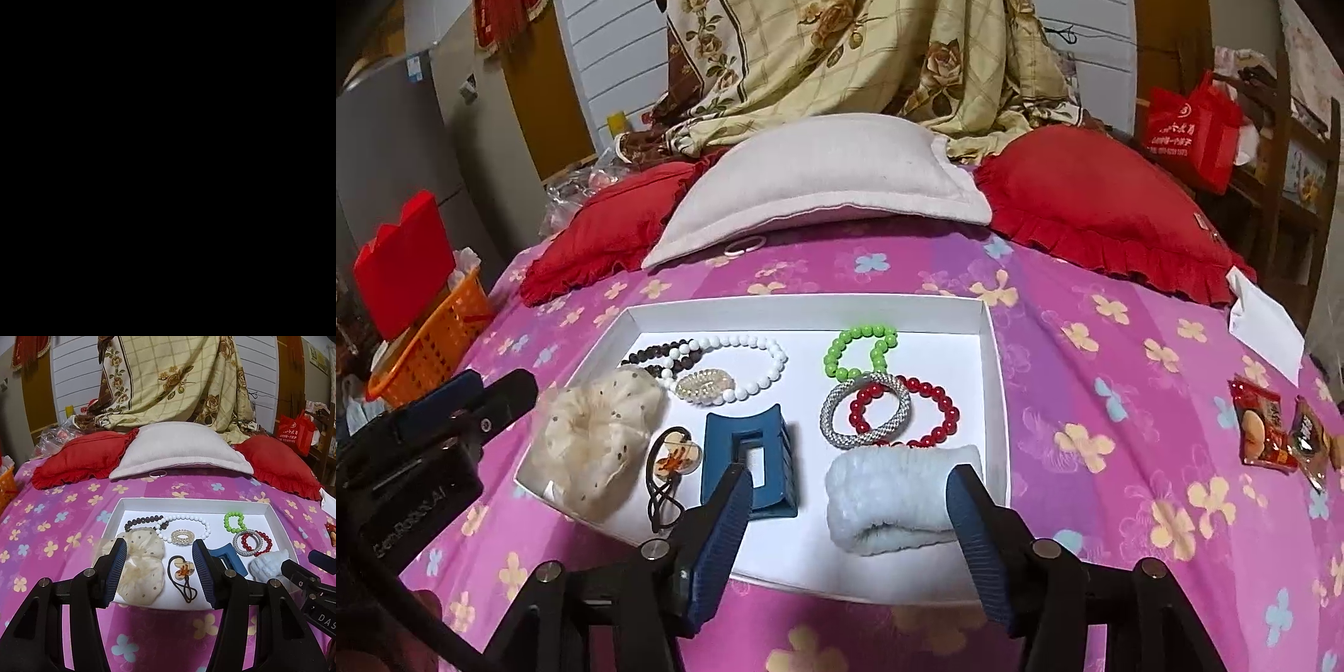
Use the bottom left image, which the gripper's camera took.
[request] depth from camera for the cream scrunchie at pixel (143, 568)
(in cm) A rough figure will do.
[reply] Roughly 21 cm
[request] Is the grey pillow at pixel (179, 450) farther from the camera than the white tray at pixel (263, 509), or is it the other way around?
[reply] The grey pillow
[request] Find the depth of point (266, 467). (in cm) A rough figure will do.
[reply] Roughly 45 cm
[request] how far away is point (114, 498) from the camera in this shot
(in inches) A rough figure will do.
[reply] Roughly 15 in
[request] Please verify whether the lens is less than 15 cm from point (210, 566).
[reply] Yes
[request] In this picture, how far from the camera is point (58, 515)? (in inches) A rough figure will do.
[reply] Roughly 13 in
